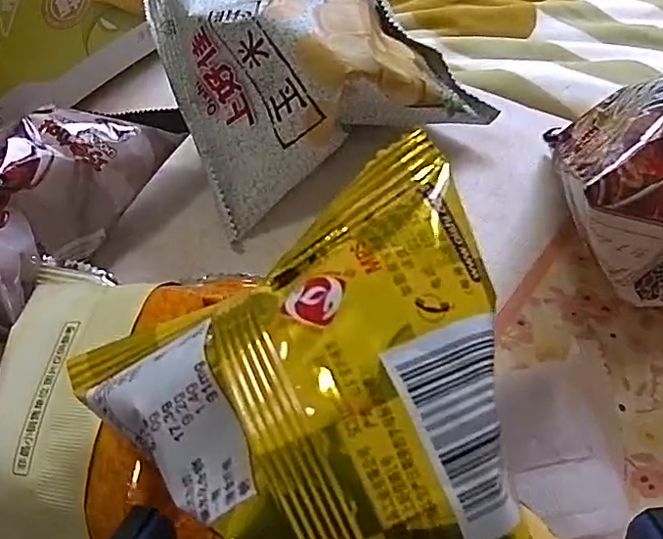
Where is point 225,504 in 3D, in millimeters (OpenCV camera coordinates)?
(-16, 33, 80)

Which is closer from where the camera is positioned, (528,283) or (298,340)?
(298,340)

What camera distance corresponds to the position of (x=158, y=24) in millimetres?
218

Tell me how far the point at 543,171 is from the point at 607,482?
0.136 meters

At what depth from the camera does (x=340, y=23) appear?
193 millimetres

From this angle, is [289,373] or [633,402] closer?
[289,373]

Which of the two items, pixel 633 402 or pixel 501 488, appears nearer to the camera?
pixel 501 488

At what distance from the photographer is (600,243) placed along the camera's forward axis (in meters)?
0.148

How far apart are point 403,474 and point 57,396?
0.277 feet

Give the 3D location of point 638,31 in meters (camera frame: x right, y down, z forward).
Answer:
(0.336, -0.282, 0.582)

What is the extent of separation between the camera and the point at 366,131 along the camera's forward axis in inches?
9.30

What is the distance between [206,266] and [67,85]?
14.5 cm

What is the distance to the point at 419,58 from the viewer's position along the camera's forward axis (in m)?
0.220

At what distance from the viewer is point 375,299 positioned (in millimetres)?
88

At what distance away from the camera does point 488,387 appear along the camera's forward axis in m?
0.082

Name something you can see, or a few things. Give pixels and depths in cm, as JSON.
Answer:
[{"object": "gold snack bag", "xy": [376, 467], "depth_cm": 7.7}, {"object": "grey-green bag", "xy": [278, 85], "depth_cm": 19.3}]

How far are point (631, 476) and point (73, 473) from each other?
13.9cm

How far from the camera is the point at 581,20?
1.981 feet
